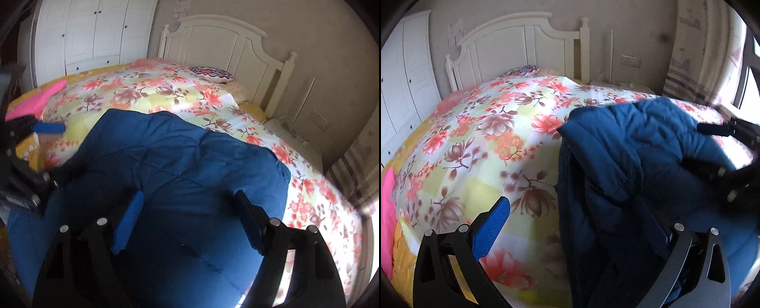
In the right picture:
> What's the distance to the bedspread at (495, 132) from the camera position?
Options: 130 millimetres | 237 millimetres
237 millimetres
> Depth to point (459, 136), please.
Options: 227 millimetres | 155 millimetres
227 millimetres
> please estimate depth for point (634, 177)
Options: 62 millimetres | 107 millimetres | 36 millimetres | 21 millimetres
107 millimetres
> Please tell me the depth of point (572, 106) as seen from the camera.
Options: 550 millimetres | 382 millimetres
382 millimetres
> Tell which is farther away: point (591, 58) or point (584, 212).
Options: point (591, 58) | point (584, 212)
point (591, 58)
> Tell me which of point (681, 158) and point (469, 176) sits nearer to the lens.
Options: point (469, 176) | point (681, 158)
point (681, 158)
